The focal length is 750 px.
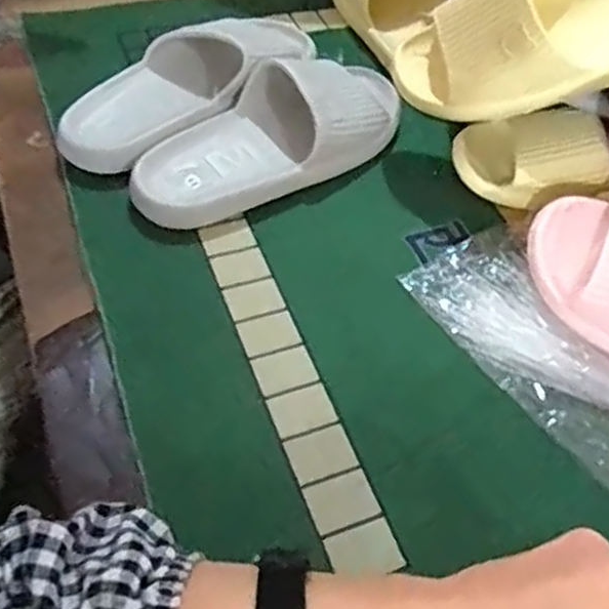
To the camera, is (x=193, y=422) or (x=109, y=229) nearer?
(x=193, y=422)

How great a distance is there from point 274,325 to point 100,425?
130 mm

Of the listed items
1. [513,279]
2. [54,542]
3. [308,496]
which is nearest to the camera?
[54,542]

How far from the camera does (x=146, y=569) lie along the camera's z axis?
0.326 metres

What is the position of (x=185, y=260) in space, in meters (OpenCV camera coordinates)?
(-0.088, -0.034, 0.555)

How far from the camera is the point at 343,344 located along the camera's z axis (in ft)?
1.721

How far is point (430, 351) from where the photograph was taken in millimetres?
527

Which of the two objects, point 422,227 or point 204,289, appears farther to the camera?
point 422,227

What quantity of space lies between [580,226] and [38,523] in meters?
0.408

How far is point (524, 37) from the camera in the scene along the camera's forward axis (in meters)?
0.523

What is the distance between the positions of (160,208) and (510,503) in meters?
0.316

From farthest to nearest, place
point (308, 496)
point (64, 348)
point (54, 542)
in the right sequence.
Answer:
point (64, 348)
point (308, 496)
point (54, 542)

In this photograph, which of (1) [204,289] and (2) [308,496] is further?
(1) [204,289]

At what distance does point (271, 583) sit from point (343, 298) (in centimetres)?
24.5

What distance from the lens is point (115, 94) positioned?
2.045 ft

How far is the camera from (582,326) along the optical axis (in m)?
0.512

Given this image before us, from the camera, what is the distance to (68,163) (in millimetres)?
594

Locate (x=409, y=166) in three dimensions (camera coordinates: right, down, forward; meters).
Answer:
(0.091, -0.121, 0.639)

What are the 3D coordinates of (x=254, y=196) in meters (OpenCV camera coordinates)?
(-0.039, -0.086, 0.583)

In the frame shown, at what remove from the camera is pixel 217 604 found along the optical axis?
0.328 metres

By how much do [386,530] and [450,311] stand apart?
16.5 cm

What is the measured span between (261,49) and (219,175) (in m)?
0.131

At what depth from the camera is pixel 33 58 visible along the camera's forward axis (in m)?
0.687
